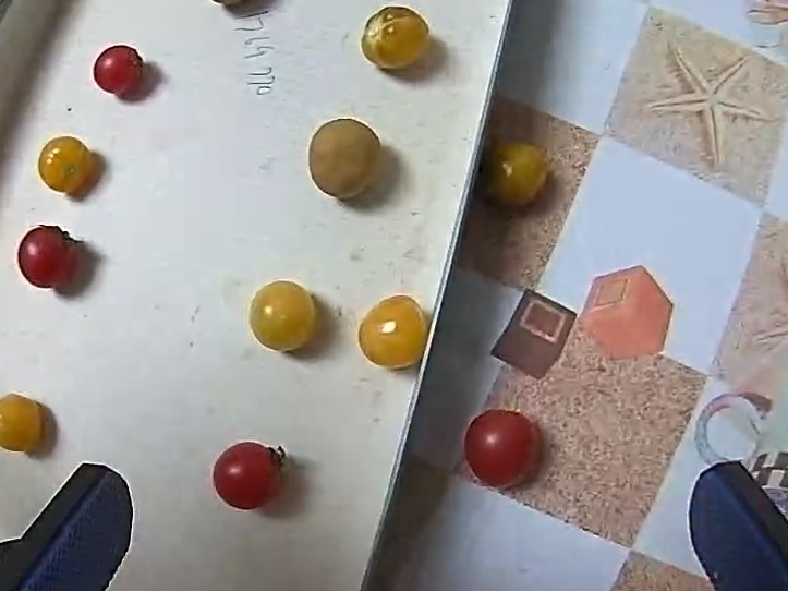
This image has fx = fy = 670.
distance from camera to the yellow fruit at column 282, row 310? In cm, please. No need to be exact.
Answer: Roughly 21 centimetres.
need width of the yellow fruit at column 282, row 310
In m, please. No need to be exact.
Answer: Just about 0.02 metres.
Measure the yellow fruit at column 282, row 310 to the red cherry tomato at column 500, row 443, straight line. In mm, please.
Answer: Close to 78 millimetres.
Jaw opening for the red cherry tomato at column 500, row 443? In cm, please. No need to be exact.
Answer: The red cherry tomato at column 500, row 443: about 2 centimetres.
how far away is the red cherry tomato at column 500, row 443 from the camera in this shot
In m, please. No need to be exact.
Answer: Estimated at 0.19 metres.
